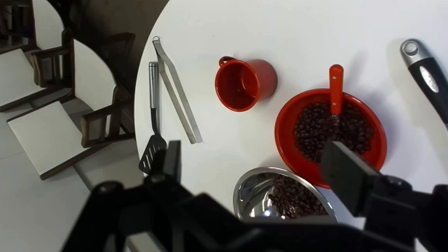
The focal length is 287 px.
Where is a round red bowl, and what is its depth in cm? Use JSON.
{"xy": [284, 136], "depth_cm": 53.1}
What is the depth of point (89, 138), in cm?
150.3
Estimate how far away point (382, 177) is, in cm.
12.2
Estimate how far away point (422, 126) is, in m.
0.412
